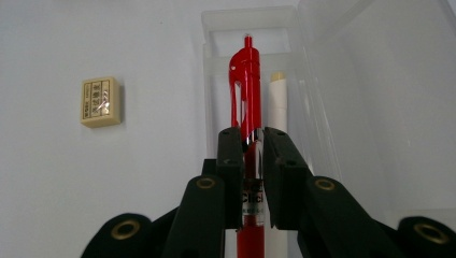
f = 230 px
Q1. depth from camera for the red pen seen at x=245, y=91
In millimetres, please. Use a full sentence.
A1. The z-distance from the camera to the red pen seen at x=245, y=91 is 94 mm.

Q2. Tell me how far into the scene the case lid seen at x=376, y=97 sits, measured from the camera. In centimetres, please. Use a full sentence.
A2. The distance between the lens and the case lid seen at x=376, y=97 is 17.1 cm.

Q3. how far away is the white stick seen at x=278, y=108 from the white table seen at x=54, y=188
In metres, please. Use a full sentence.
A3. The white table seen at x=54, y=188 and the white stick seen at x=278, y=108 sit about 0.157 m from each other.

